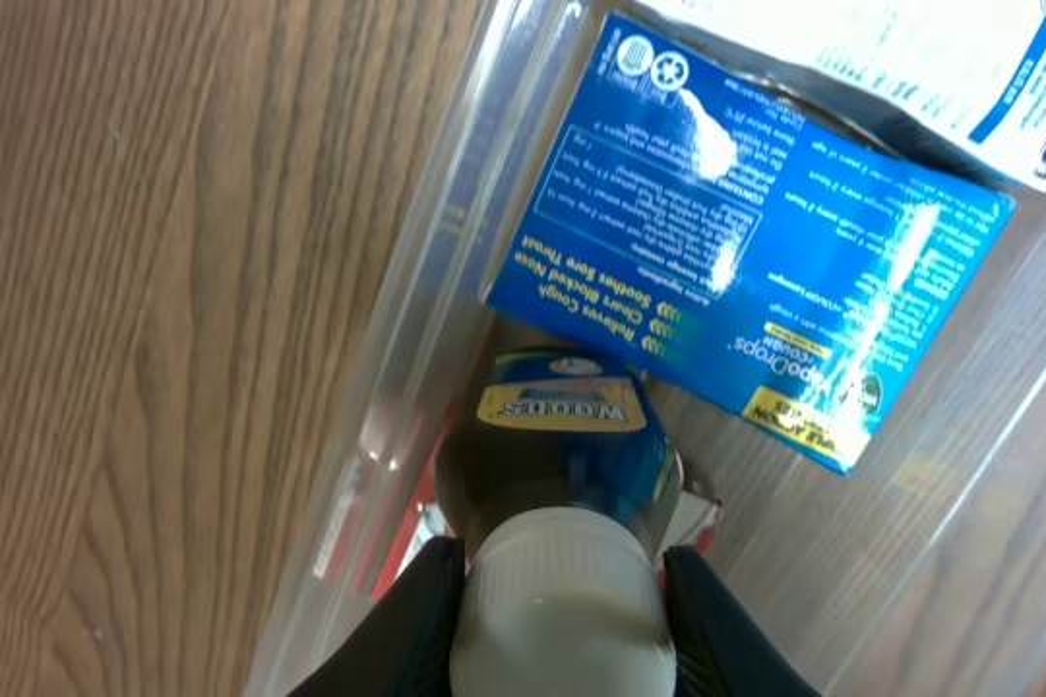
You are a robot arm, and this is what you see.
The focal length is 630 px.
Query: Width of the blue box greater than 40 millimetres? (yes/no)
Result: Yes.
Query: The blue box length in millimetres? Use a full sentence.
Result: The real-world length of the blue box comes to approximately 104 millimetres.
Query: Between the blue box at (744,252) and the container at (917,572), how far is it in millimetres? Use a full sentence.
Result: The container at (917,572) and the blue box at (744,252) sit about 143 millimetres from each other.
